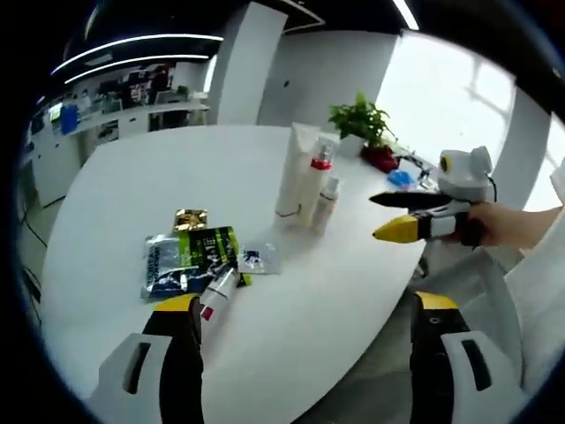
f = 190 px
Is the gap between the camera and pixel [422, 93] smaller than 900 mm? nope
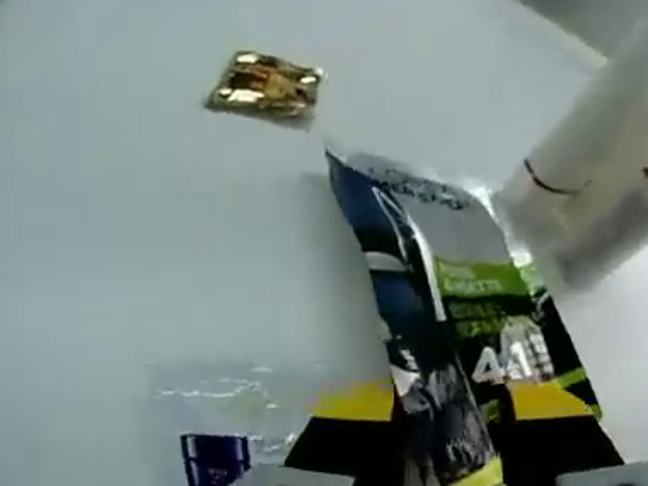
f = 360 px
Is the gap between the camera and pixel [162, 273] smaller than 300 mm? yep
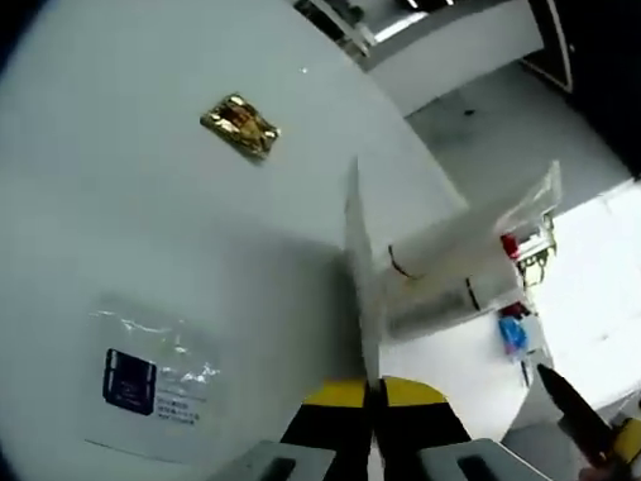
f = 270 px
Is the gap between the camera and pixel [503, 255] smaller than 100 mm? nope
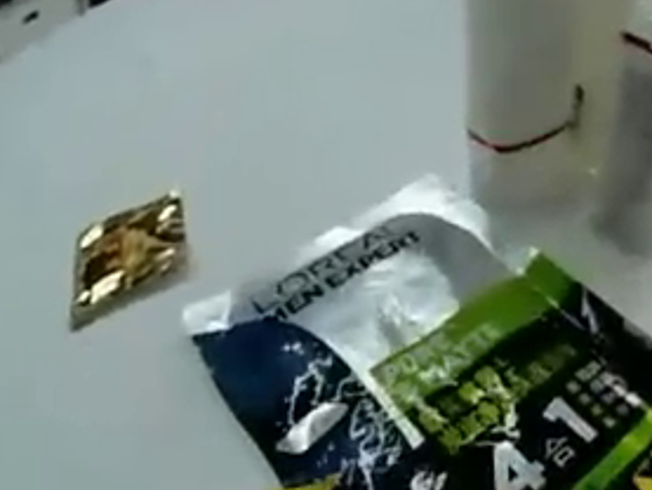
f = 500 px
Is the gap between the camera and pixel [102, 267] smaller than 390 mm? yep
